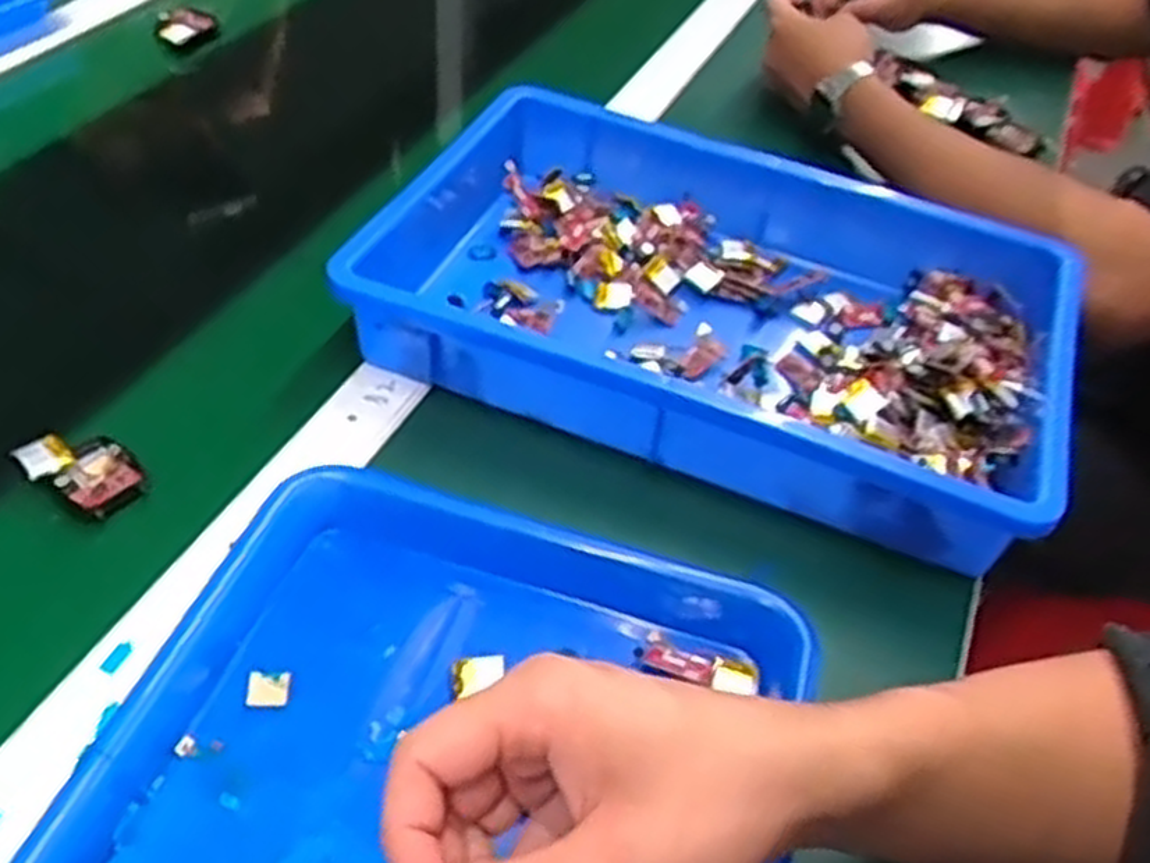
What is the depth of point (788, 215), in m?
0.580
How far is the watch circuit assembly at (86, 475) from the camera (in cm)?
51.0
